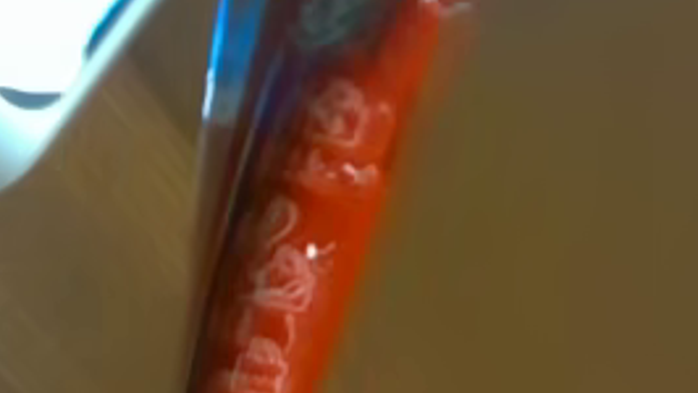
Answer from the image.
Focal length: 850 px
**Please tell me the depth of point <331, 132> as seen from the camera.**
8.5 centimeters

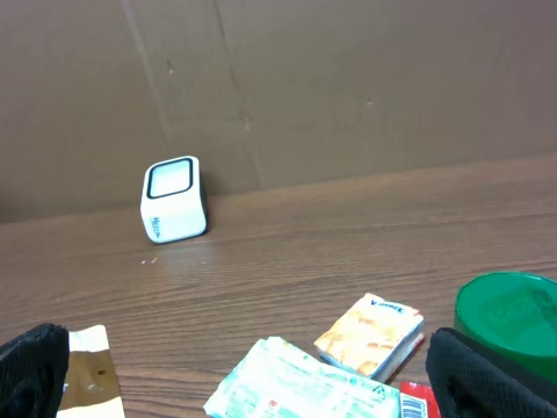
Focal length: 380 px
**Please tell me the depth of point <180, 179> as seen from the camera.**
55.8 centimeters

